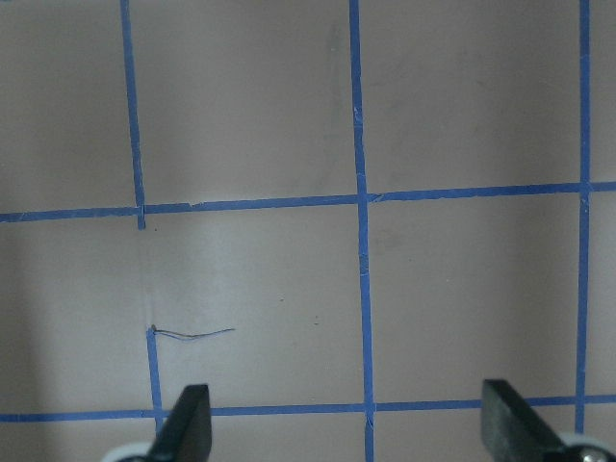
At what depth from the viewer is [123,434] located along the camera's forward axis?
52.3 cm

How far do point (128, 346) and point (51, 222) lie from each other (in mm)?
164

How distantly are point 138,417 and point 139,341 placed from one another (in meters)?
0.09

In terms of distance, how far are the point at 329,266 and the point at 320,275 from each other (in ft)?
0.05

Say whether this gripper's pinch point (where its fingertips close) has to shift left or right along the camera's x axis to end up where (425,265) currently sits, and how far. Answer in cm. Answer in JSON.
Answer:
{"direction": "right", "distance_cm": 11.6}

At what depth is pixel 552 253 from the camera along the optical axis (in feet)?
1.59

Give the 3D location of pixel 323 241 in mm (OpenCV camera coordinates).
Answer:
(16, 9, 492)

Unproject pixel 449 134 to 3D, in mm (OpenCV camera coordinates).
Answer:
(148, -104, 472)

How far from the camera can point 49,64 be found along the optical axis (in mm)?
475

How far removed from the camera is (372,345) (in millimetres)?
505

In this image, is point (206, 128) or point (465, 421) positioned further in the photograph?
point (465, 421)

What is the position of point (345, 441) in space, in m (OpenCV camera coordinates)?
(0.042, 0.243, 0.521)

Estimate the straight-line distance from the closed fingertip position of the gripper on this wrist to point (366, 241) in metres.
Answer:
0.34

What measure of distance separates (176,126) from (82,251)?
0.581 ft

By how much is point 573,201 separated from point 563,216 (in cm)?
1.8

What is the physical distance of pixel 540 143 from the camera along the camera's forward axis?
0.47m

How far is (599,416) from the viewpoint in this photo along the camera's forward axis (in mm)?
506

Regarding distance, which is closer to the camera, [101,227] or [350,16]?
[350,16]

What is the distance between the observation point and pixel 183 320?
50.7 cm

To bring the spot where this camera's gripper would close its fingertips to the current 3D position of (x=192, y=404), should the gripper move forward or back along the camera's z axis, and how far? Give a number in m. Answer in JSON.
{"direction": "back", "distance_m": 0.030}

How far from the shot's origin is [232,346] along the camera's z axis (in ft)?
1.67

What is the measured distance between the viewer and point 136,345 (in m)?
0.51

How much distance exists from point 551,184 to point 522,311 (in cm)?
14.2

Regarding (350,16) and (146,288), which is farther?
(146,288)

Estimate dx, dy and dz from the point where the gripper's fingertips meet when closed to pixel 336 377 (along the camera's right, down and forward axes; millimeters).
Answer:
(19, 108, 351)
